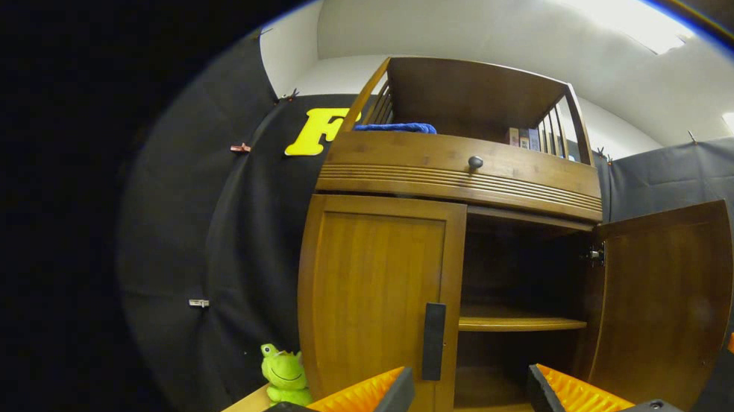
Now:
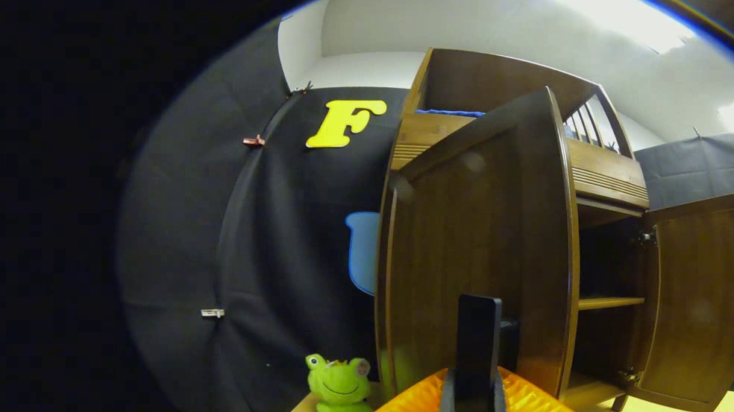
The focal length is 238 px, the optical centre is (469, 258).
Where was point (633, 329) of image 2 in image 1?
[575, 355]
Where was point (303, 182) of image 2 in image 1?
[281, 188]
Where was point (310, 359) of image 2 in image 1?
[264, 348]
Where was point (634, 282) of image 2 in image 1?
[583, 303]
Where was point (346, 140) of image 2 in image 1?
[320, 148]
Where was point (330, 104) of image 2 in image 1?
[310, 112]
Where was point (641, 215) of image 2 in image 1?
[592, 230]
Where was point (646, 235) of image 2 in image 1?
[594, 252]
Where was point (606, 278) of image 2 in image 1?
[554, 294]
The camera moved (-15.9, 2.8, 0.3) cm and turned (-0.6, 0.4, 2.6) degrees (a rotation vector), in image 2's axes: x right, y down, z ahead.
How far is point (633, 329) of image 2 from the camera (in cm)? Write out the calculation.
Match in image 1: (575, 355)
Lens distortion: too large to triangulate
Depth ≈ 45.7 cm
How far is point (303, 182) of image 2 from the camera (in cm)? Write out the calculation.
Match in image 1: (281, 188)
Lens distortion: too large to triangulate
Depth ≈ 66.9 cm
